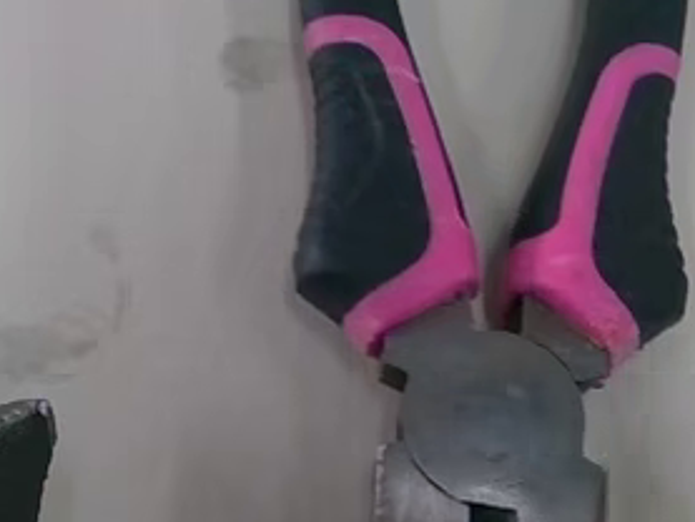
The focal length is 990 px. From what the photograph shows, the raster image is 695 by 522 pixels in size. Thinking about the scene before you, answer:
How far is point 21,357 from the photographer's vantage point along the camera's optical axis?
0.126 metres

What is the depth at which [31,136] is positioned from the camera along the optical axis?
139 millimetres

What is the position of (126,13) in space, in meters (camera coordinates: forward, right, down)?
(0.147, -0.033, -0.036)

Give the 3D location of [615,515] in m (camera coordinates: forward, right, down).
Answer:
(0.120, 0.033, 0.031)

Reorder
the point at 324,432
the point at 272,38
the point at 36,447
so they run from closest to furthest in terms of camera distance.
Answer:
the point at 36,447, the point at 324,432, the point at 272,38

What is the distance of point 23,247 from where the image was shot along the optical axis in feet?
0.435

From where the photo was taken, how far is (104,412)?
0.124 m

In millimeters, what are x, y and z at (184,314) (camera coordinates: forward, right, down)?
(130, -22, 7)

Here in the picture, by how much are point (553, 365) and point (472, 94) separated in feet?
0.148

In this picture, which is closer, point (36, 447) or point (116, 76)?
point (36, 447)

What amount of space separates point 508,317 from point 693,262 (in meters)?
0.029

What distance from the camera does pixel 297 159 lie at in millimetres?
140

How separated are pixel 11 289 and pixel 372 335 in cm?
4.9

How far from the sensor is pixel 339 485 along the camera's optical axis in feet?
0.399

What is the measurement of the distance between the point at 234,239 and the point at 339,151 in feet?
0.062

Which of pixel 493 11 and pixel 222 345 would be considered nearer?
pixel 222 345

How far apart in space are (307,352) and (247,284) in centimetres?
1.2

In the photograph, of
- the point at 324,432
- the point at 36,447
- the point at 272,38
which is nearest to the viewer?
the point at 36,447

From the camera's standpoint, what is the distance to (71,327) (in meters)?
0.129

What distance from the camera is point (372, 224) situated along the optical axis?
0.409 feet

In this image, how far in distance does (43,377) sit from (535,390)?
62 millimetres

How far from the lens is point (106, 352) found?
0.128m

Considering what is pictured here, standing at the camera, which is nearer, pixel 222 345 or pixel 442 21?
pixel 222 345
